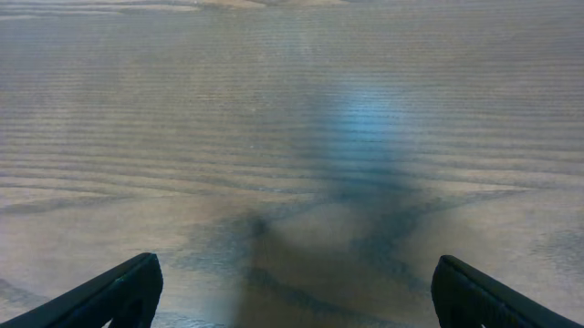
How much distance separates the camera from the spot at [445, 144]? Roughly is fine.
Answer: About 20 cm from the camera.
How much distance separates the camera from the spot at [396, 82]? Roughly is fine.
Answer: About 22 cm from the camera.
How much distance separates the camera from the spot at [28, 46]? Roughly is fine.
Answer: About 27 cm from the camera.
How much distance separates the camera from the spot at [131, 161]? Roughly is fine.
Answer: About 21 cm from the camera.
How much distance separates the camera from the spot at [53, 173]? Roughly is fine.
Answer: About 21 cm from the camera.
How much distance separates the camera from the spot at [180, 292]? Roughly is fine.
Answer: About 17 cm from the camera.
